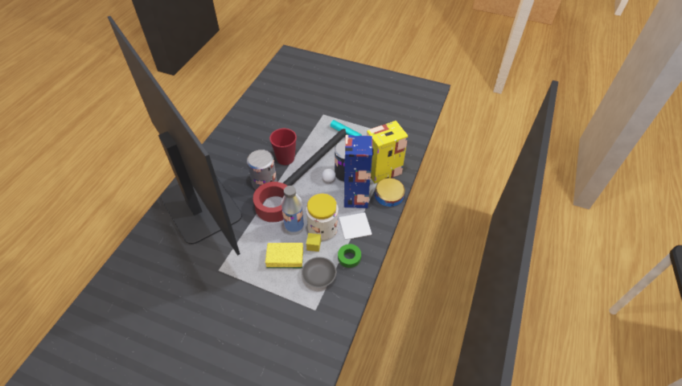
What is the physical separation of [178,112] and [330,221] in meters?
0.472

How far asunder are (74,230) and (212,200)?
4.585ft

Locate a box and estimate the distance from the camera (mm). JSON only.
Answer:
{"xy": [357, 170], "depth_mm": 1198}

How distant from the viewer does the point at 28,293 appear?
187.0 cm

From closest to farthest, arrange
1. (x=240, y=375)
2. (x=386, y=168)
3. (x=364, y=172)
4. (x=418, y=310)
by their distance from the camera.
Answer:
(x=240, y=375), (x=364, y=172), (x=386, y=168), (x=418, y=310)

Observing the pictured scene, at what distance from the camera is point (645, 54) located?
1.802 metres

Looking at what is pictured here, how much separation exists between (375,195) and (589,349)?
1.101m

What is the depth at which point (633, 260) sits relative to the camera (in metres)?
1.984

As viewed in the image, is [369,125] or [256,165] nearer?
[256,165]

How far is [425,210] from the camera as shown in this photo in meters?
2.147

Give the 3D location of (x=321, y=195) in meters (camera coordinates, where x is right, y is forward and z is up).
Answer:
(-0.052, 1.212, -0.007)

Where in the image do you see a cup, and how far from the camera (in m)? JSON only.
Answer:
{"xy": [283, 140], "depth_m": 1.423}

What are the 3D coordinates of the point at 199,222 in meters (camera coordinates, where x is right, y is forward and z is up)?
(-0.395, 1.281, -0.082)

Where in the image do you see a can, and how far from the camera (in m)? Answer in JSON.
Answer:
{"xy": [261, 168], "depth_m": 1.275}

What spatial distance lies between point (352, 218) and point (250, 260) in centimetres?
30.3

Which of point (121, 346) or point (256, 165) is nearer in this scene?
point (121, 346)

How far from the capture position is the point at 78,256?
6.494 ft

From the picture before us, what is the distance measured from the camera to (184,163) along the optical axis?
1149 millimetres

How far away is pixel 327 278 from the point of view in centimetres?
117.8

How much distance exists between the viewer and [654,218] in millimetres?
2126

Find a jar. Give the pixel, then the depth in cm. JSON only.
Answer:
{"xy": [322, 215], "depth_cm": 117.1}
